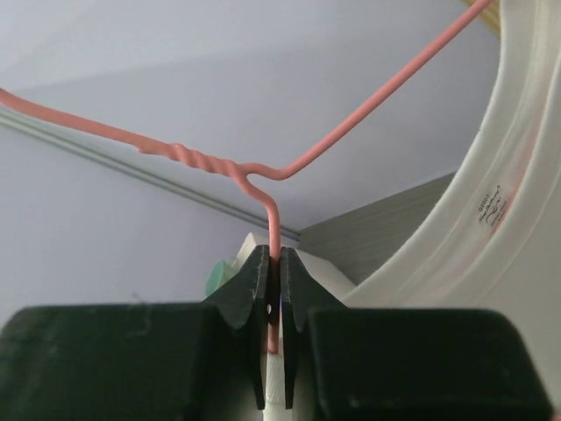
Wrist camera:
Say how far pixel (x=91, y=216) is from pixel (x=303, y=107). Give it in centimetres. 59.1 centimetres.
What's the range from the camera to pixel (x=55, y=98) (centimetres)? 72.1 centimetres.
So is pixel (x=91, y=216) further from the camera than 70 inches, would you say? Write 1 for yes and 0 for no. 0
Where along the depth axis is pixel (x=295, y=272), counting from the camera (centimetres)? 10.4 centimetres.
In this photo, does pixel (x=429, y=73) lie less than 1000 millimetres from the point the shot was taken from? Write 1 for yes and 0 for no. 1
